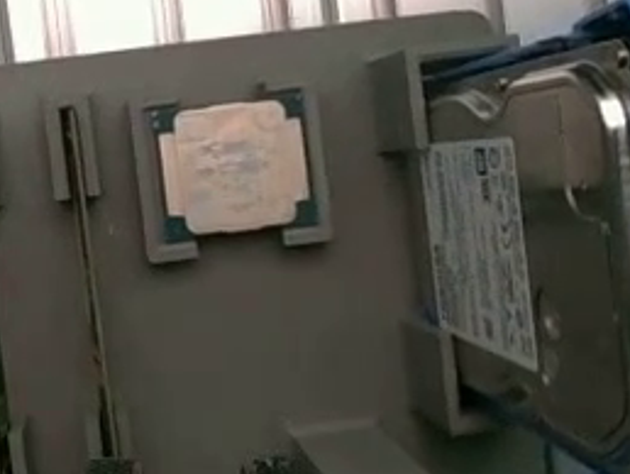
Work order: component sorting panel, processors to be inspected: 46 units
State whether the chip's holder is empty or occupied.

The holder is occupied by the chip.

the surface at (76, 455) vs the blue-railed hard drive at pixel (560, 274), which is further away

The surface at (76, 455)

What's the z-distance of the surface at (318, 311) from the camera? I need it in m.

0.351m

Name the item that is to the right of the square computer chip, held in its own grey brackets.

A hard drive

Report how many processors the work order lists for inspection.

The work order lists 46 units for inspection.

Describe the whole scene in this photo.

A grey panel with raised holders carries several computer parts. A square processor with a metal lid sits in a holder near the middle, and a silver hard drive with a white label is held on the right. A thin board stands edge-on in slots on the left, and there is a bright striped background behind the top of the panel.

